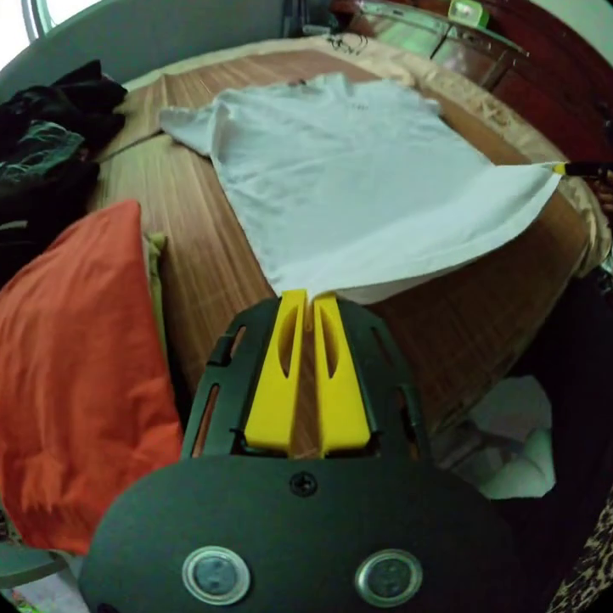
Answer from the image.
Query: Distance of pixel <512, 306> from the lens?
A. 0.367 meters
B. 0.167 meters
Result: A
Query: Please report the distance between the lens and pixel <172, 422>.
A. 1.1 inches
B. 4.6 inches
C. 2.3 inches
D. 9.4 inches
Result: D
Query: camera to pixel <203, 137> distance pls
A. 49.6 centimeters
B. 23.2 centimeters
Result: A
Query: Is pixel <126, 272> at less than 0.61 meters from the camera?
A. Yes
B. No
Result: A
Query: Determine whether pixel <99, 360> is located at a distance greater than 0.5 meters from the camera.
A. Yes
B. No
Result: B
